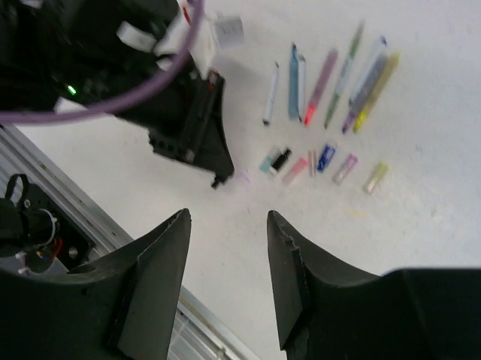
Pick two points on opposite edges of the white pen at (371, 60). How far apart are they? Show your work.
True size ≈ 8.3 cm
Endpoints: (350, 96), (385, 38)
Size in the image = √((385 − 350)² + (96 − 38)²) = 68 px
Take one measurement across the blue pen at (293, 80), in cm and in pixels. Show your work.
True size ≈ 10.6 cm
Endpoints: (293, 43), (293, 118)
Size in the image = 118 − 43 = 75 px
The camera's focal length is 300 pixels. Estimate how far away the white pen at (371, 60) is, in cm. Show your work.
Distance from the camera = focal length × true size ÷ size in the image = 300 × 8.3 ÷ 68 = 36.6 cm
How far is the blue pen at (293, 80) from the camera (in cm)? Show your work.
Distance from the camera = focal length × true size ÷ size in the image = 300 × 10.6 ÷ 75 = 42.4 cm
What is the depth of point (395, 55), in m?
0.36
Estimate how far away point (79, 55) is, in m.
0.21
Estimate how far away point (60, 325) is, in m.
0.05
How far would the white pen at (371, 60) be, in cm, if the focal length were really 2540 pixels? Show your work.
Distance from the camera = focal length × true size ÷ size in the image = 2540 × 8.3 ÷ 68 = 310.0 cm
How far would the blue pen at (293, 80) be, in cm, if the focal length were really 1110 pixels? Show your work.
Distance from the camera = focal length × true size ÷ size in the image = 1110 × 10.6 ÷ 75 = 156.9 cm
